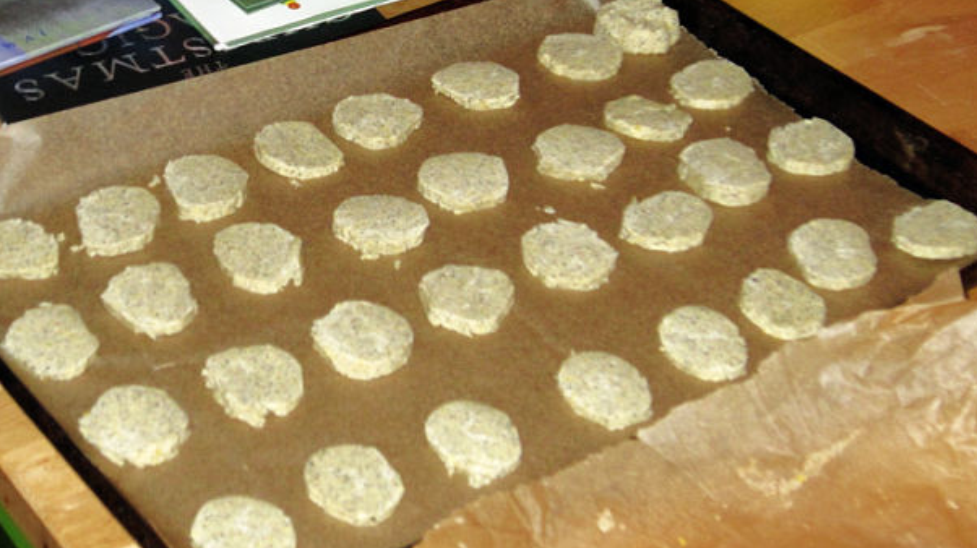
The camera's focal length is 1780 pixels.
How broad is the unbaked cookie dough round @ [135, 425] (inches)? Just the number. Answer: 1.9
Please tell me the depth of the unbaked cookie dough round @ [135, 425] as seen from the camera. Use inches. Just the number. Answer: 31.1
